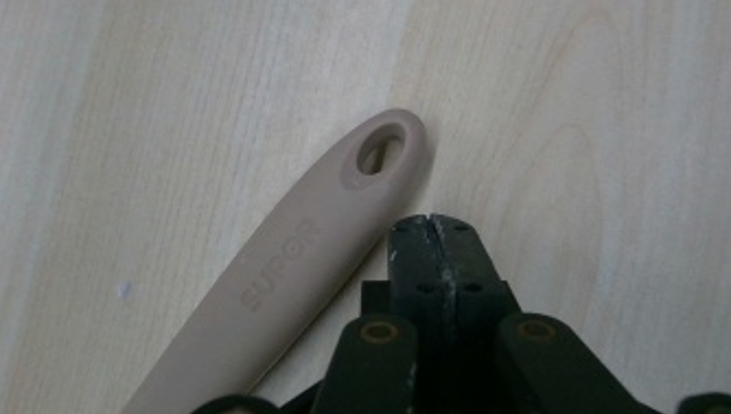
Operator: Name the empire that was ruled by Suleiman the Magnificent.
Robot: The Ottoman Empire
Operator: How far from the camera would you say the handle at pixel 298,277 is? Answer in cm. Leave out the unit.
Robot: 12.0
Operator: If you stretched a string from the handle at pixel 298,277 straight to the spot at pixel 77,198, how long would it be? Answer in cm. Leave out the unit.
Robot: 6.6
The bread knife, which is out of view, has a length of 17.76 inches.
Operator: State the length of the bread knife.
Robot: The bread knife is 17.76 inches long.
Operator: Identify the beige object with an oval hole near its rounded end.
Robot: It is a handle, with the word SUPOR marked on it.
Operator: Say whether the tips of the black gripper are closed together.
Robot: Yes, the tips of the black gripper are closed together.
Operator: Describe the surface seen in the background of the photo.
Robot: It is a pale surface with a wood-grain pattern.
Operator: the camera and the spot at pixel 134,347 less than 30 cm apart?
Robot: Yes
